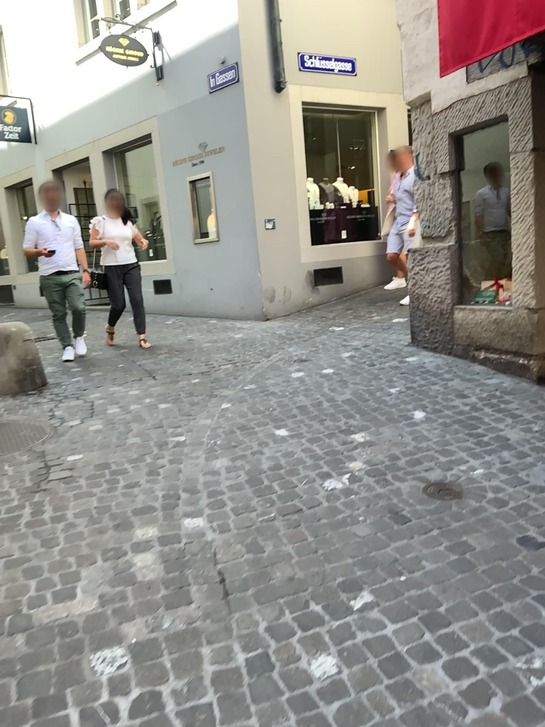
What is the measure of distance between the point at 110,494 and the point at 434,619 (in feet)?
5.43

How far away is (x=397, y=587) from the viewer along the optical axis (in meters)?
2.08

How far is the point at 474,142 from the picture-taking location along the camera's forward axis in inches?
176

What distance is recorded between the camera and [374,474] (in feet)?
9.74

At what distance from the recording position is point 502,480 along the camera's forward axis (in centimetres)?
281

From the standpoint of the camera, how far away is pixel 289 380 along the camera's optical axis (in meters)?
4.64

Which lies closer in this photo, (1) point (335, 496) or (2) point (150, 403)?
(1) point (335, 496)

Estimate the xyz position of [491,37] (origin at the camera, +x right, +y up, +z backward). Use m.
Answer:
(1.09, 1.62, -3.03)

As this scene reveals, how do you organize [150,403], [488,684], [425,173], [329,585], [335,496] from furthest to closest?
[425,173], [150,403], [335,496], [329,585], [488,684]

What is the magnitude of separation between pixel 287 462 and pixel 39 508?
1.22 meters

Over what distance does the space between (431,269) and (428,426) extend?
1711 millimetres

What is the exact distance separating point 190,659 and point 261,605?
32cm

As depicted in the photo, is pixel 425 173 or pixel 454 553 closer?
pixel 454 553

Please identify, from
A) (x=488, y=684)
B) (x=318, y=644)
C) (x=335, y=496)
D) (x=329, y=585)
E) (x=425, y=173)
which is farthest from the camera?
(x=425, y=173)

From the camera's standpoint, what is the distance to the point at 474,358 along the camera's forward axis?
4648 millimetres

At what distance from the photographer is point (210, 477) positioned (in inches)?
121

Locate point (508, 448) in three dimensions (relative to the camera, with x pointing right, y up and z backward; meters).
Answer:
(1.22, -0.45, -3.15)

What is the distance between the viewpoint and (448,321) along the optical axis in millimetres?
4773

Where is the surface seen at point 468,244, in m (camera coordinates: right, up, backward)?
(1.54, 0.93, -4.80)

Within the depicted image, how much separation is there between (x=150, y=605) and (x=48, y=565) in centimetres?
52

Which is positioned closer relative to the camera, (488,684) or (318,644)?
(488,684)

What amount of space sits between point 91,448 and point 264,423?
3.44ft

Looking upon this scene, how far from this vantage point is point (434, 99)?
177 inches
